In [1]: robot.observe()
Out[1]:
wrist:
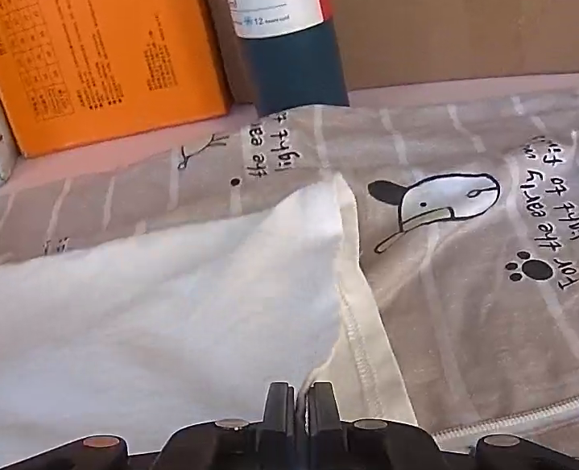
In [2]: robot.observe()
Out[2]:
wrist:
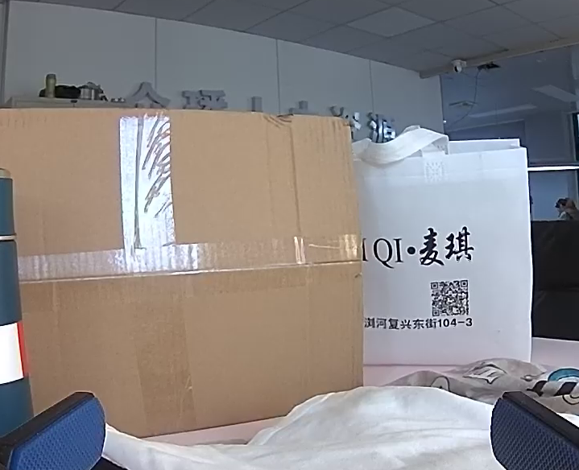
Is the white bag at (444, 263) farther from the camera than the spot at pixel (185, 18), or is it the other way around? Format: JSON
{"result": "spot at pixel (185, 18)"}

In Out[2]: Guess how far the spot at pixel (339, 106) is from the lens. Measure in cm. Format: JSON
{"result_cm": 539.9}

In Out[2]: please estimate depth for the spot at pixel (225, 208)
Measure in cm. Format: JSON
{"result_cm": 52.1}

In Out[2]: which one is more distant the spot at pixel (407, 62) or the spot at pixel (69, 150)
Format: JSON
{"result": "spot at pixel (407, 62)"}

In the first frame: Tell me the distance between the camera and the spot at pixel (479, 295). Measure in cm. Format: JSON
{"result_cm": 23.2}

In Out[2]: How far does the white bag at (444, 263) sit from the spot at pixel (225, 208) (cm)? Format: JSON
{"result_cm": 27.4}

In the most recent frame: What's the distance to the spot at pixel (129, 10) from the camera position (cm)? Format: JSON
{"result_cm": 411.3}

